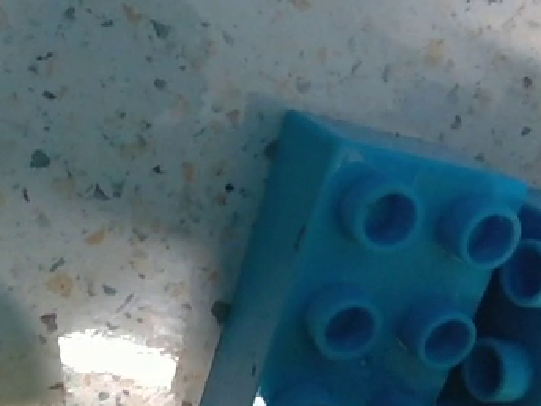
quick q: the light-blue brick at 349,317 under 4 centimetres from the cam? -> no
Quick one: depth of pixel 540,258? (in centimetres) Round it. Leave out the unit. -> 9
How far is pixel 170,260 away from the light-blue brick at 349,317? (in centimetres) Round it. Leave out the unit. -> 3
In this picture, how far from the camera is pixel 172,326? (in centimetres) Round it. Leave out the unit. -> 10
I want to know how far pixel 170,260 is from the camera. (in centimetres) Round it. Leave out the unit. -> 10
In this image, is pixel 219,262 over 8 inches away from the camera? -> no
